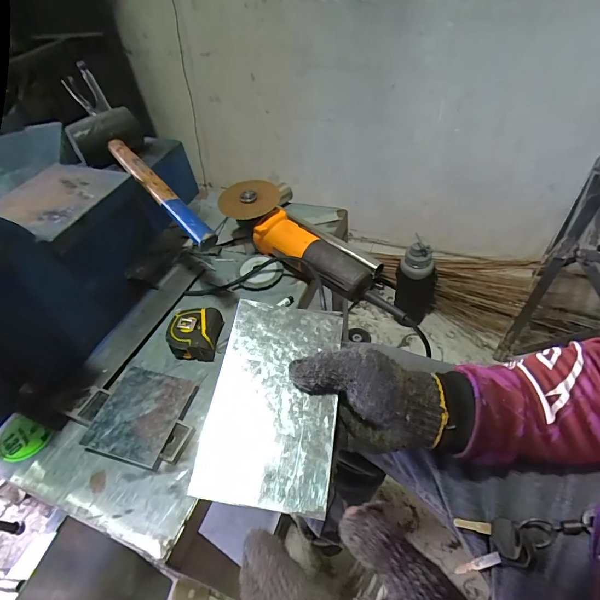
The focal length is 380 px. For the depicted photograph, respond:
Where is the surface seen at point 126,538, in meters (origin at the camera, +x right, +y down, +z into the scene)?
(-0.175, 0.240, 0.382)

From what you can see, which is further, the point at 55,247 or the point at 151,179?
the point at 151,179

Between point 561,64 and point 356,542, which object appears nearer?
point 356,542

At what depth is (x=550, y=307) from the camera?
1113mm

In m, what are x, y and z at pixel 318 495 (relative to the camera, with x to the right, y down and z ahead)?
(0.014, 0.143, 0.279)

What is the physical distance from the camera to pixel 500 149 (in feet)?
3.434

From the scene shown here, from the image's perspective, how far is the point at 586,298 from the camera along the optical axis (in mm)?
1102

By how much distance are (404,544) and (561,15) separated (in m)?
0.906

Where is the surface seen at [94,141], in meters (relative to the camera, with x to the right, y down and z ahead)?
(-0.297, -0.230, 0.551)

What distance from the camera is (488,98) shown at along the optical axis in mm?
932

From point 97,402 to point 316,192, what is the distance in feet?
3.859

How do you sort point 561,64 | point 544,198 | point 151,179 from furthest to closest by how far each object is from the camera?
point 544,198 → point 561,64 → point 151,179

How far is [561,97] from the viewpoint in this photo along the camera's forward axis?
2.845ft

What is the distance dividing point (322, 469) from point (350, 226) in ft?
4.236

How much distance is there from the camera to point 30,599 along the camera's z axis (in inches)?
29.25

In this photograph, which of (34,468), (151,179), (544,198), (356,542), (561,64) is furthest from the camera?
(544,198)

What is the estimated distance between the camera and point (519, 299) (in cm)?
101.9

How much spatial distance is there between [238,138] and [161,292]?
0.964 m

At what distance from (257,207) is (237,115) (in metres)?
0.883

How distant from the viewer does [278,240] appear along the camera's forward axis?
60.4 centimetres

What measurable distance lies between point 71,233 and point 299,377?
34.0 cm

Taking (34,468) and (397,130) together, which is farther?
(397,130)

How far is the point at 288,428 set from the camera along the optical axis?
0.301 metres
